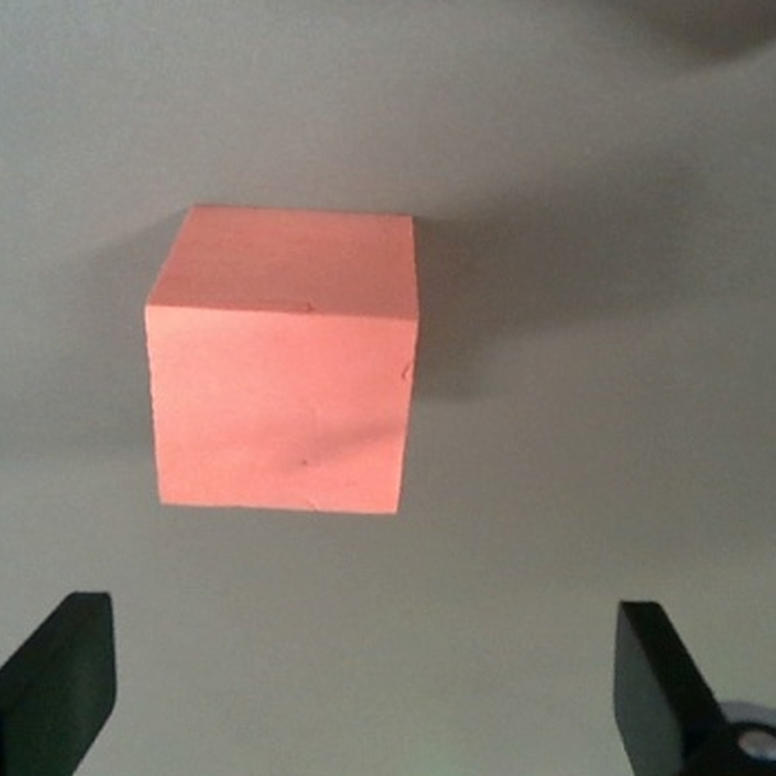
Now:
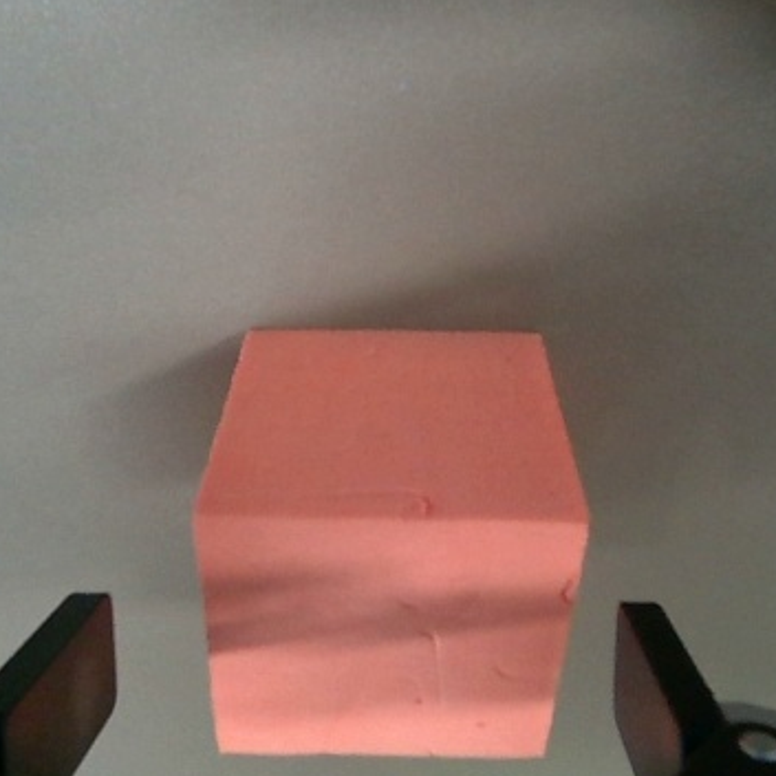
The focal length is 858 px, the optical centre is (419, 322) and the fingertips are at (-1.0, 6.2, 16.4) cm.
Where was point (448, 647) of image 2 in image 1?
[325, 417]
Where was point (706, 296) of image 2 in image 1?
[533, 193]
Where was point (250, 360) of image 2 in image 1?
[191, 223]
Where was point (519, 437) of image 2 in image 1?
[382, 274]
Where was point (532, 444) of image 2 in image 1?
[390, 278]
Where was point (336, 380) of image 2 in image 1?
[254, 237]
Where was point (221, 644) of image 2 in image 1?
[163, 409]
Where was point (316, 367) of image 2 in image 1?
[241, 228]
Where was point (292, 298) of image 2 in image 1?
[223, 186]
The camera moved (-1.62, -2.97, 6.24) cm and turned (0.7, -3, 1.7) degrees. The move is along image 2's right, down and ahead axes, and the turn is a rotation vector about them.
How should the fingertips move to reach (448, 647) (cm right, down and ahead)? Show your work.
In image 1: (325, 417)
Lens distortion: small
With the camera's turn undone = (325, 417) rotated by (-0.7, 3, -1.7) degrees = (373, 429)
Disparity in y = 429 − 647 = -218 px
Pixels from centre = 429 − 322 = 107 px
Depth = (focal length × move down − pixels from centre × move ahead) / disparity = (858 × (-2.97) − 107 × 6.24) / (-218) = (-2548.26 − 667.68) / (-218) = -3215.94 / (-218) = 14.8 cm
Right of the camera = (x − centre x) × depth / focal length = (448 − 419) × 14.8 / 858 = 0.5 cm
Down from the camera = (y − centre y) × depth / focal length = (647 − 322) × 14.8 / 858 = 5.6 cm
From the fingertips = (right, down, depth) − fingertips = (0.5, 5.6, 14.8) − (-1.0, 6.2, 16.4) = (1.5, -0.6, -1.6) cm
Between the fingers? yes
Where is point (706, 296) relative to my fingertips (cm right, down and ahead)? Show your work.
In image 1: (533, 193)
Lens distortion: small
With the camera's turn undone = (533, 193) rotated by (-0.7, 3, -1.7) degrees = (575, 199)
Disparity in x = 575 − 706 = -131 px
Pixels from centre = 575 − 419 = 156 px
Depth = (focal length × move right − pixels from centre × move ahead) / disparity = (858 × (-1.62) − 156 × 6.24) / (-131) = (-1389.96 − 973.44) / (-131) = -2363.4 / (-131) = 18.0 cm
Right of the camera = (x − centre x) × depth / focal length = (706 − 419) × 18.0 / 858 = 6.0 cm
Down from the camera = (y − centre y) × depth / focal length = (296 − 322) × 18.0 / 858 = -0.5 cm
From the fingertips = (right, down, depth) − fingertips = (6.0, -0.5, 18.0) − (-1.0, 6.2, 16.4) = (7.0, -6.7, 1.6) cm
Between the fingers? no
